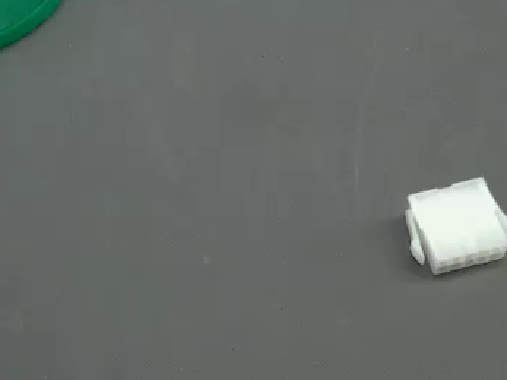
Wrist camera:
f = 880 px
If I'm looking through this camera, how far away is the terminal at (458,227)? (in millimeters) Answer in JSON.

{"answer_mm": 281}

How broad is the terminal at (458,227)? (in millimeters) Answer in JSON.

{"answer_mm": 30}

